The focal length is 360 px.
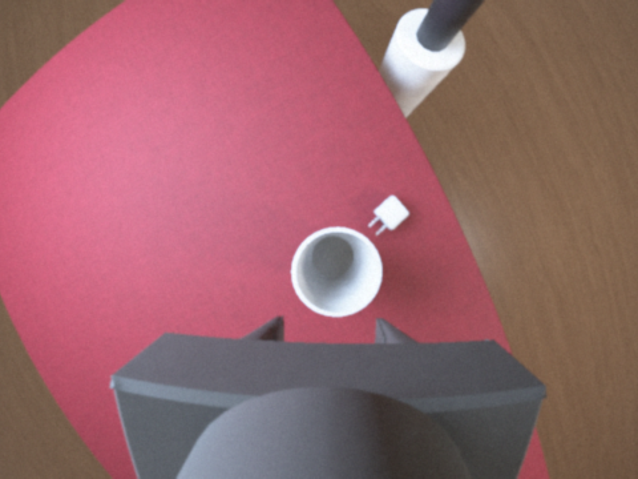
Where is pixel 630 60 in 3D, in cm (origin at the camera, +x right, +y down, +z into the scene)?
(136.3, -78.9, 100.2)

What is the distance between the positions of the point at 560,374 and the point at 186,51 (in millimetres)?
1537

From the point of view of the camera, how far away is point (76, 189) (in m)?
0.417

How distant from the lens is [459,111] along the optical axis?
1.038m

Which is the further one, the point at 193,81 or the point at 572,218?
the point at 572,218

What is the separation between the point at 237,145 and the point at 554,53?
129.0 cm

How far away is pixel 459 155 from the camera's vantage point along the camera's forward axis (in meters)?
1.050

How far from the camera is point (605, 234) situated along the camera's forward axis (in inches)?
42.00

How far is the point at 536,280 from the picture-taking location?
1.082 metres

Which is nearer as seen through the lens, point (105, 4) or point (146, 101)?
point (146, 101)

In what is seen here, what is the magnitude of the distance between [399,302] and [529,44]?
3.894ft

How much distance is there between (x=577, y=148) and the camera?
1042mm

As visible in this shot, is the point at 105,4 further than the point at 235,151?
Yes

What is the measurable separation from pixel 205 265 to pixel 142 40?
1.061ft

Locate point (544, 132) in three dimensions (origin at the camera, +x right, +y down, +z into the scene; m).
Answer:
(0.785, -0.375, 1.039)

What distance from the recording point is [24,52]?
3.328 ft

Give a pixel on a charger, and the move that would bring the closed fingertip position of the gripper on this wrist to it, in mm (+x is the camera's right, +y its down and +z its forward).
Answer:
(390, 213), offset (75, -68, 249)

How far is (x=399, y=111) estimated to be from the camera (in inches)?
16.05

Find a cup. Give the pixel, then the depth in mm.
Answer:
(336, 272), 420 mm
